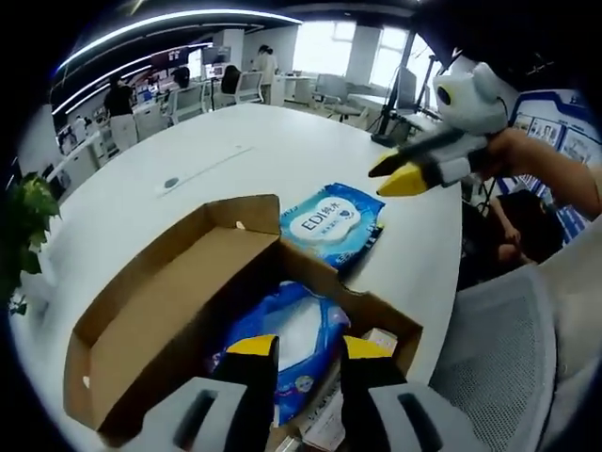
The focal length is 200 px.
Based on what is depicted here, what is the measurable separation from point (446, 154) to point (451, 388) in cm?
28.3

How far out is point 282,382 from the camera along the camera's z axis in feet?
0.44

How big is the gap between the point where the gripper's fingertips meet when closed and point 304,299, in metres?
0.06

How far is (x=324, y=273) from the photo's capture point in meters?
0.17

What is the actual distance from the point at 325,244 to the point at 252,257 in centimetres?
10.4

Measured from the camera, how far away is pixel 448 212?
40.9cm

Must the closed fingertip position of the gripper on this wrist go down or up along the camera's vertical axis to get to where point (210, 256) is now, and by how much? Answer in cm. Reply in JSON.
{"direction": "up", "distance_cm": 3.9}

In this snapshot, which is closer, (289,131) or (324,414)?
(324,414)

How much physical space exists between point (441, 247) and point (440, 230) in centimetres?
5.3

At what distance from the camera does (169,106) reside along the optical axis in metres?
1.42

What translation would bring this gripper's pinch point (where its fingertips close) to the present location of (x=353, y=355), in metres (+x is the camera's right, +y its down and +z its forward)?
(0.024, 0.004, -0.038)

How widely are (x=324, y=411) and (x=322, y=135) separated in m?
0.68

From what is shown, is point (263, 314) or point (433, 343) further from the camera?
point (433, 343)

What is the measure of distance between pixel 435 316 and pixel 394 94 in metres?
0.87

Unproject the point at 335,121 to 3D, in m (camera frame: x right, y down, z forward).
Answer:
(0.106, -0.528, 0.725)

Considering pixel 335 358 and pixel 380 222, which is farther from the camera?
pixel 380 222

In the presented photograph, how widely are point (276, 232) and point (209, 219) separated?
14.3 centimetres

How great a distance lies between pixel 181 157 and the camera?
43.3cm

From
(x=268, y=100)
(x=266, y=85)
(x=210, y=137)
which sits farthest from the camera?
(x=268, y=100)

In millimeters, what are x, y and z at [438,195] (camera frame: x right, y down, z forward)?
(354, -138, 452)

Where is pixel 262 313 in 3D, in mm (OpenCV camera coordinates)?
(-43, 60, 167)

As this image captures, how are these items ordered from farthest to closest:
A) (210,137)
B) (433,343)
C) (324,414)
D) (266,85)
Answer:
(266,85) > (210,137) > (433,343) > (324,414)

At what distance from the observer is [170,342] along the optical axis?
0.11 meters

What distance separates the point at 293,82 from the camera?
3277mm

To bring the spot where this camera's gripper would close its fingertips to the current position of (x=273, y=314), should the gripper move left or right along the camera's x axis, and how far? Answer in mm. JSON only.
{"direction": "left", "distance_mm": 31}

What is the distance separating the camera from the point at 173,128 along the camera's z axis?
0.61 meters

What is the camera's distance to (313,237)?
24.4 cm
